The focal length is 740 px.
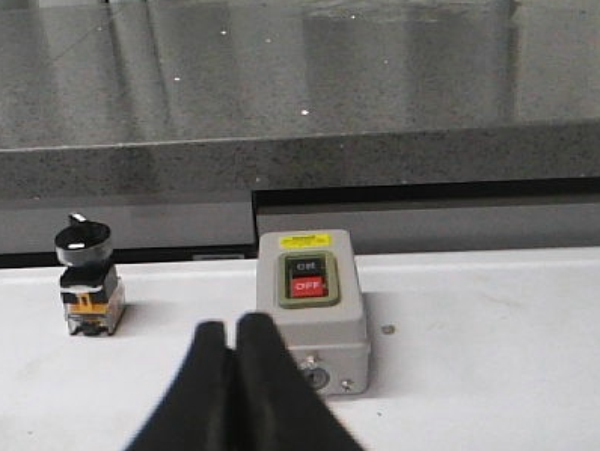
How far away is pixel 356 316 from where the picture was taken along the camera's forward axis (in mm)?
387

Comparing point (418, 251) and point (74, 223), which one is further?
point (418, 251)

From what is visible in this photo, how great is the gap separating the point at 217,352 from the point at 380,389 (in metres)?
0.327

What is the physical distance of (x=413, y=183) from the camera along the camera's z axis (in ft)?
1.679

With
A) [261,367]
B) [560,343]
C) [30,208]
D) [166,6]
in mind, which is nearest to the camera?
[261,367]

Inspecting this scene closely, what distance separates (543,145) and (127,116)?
0.974ft

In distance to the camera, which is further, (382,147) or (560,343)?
(382,147)

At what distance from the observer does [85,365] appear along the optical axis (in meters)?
0.441

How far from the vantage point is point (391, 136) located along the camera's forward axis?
0.495m

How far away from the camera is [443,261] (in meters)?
0.531

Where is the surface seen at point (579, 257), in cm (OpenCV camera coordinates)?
(18.8, 2.0, 53.1)

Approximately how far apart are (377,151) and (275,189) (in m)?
0.074

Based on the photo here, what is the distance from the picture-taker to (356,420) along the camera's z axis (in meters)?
0.394

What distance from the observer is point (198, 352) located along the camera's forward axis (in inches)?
3.91

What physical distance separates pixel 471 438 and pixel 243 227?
227mm

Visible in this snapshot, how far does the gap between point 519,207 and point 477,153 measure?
0.059 m

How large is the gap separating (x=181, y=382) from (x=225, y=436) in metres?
0.011

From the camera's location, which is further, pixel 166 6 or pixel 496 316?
pixel 166 6

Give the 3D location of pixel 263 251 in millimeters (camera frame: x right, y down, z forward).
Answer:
(-22, 16, 453)

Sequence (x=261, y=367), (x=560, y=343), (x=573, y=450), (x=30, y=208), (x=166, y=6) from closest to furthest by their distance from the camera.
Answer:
(x=261, y=367)
(x=573, y=450)
(x=560, y=343)
(x=30, y=208)
(x=166, y=6)

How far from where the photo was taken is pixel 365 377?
1.320ft

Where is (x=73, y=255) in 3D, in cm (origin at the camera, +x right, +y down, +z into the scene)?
(-13.7, 1.8, 44.0)

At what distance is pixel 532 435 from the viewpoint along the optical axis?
1.255ft
